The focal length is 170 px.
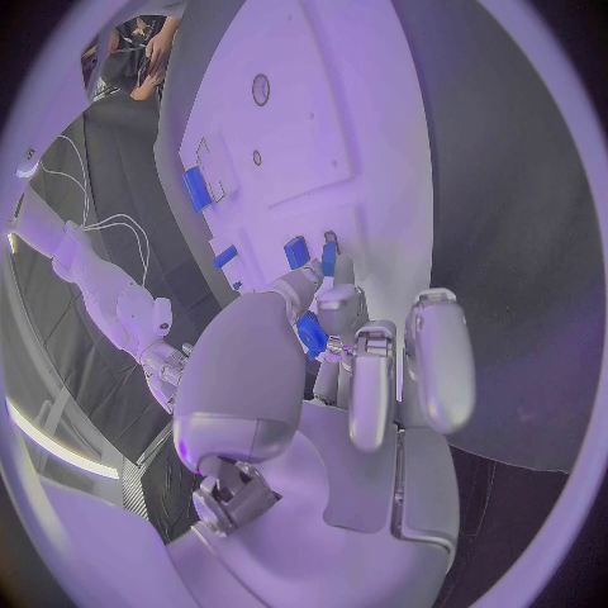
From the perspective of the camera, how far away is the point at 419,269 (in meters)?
0.106

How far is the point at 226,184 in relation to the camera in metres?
0.174

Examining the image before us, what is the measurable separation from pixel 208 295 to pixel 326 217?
4.009 ft

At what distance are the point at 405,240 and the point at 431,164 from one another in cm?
4.4

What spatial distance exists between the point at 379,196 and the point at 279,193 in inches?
3.50

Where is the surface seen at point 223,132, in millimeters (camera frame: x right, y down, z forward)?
(-95, -162, 144)

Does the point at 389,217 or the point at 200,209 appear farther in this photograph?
the point at 200,209

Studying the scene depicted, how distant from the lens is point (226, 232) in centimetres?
25.8

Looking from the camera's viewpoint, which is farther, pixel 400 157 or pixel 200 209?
pixel 200 209

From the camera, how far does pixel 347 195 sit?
0.112 meters

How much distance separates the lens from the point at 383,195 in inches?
3.80

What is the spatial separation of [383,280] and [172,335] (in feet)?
4.166

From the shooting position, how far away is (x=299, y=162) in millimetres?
113

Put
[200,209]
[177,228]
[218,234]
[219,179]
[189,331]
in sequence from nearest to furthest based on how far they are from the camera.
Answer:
[219,179] < [200,209] < [218,234] < [177,228] < [189,331]

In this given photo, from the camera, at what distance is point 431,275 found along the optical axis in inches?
4.16

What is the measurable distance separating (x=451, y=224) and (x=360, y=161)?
6.7 centimetres

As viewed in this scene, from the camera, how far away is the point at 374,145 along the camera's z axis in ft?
0.267

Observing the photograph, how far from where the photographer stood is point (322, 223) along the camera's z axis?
134 mm

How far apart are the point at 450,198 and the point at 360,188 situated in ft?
0.195

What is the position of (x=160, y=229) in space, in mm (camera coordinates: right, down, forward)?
(-857, -364, 749)

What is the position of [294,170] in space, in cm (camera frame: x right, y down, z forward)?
(-0.9, -8.7, 12.0)

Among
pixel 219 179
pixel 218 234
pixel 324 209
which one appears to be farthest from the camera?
pixel 218 234
